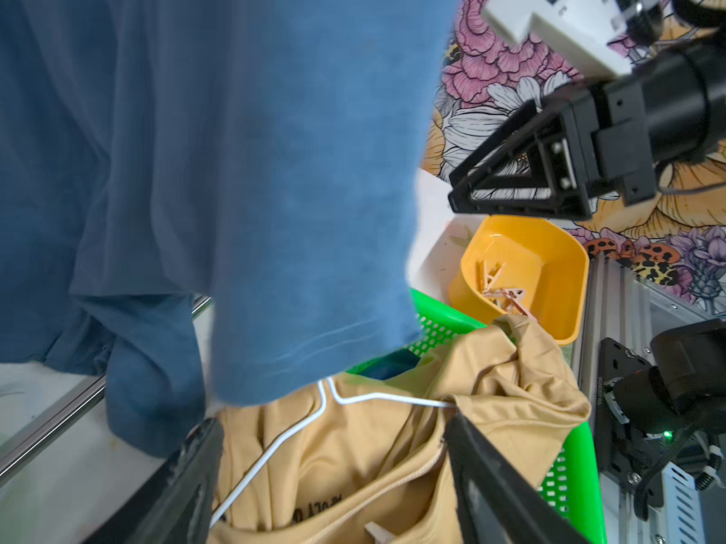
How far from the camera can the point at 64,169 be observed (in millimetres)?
280

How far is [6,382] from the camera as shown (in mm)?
274

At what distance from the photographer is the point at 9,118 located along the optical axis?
24.3cm

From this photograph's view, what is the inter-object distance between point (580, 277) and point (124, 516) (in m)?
0.566

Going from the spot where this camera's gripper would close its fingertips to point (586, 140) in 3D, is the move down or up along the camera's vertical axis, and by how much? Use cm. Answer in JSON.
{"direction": "up", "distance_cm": 11.5}

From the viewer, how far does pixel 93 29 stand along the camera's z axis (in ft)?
0.527

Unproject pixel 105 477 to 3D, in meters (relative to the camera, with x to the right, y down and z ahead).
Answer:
(-0.230, 0.171, 0.258)

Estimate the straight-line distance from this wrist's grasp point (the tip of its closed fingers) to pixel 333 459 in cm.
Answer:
15.1

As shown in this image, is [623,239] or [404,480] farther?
[623,239]

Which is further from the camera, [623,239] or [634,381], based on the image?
[623,239]

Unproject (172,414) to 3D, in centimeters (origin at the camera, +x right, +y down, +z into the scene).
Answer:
(-18.3, 12.7, 28.2)

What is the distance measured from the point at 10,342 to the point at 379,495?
1.255 ft

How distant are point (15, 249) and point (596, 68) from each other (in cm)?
52.2

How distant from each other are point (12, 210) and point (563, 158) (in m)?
0.500

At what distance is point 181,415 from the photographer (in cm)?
28.6

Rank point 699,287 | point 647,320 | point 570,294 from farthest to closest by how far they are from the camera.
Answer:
point 699,287 → point 647,320 → point 570,294

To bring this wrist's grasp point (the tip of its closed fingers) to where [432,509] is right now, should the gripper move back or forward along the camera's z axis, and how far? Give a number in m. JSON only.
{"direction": "forward", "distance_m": 0.105}

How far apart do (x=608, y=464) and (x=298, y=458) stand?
383 millimetres

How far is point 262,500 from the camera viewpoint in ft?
0.602

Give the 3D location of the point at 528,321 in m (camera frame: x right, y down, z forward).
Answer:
(0.169, 0.047, 0.332)

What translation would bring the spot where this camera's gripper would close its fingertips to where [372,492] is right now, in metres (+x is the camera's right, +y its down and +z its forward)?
(0.013, 0.088, 0.110)

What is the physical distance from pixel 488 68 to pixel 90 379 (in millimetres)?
732

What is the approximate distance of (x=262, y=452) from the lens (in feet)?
0.648

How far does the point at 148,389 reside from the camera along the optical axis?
273 millimetres

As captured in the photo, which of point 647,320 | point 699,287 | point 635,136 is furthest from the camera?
point 699,287

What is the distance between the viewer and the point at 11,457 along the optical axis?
23.3cm

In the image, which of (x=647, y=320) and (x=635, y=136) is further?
(x=647, y=320)
